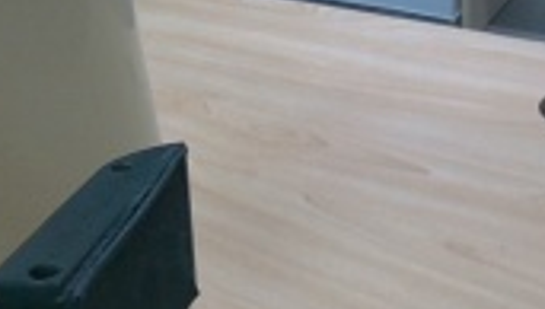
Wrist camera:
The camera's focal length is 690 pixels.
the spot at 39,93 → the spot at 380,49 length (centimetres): 40.3
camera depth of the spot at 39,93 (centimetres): 17.7
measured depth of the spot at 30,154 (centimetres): 18.1
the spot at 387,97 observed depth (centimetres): 48.9
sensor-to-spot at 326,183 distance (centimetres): 41.9
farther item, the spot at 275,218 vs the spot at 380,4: spot at 380,4
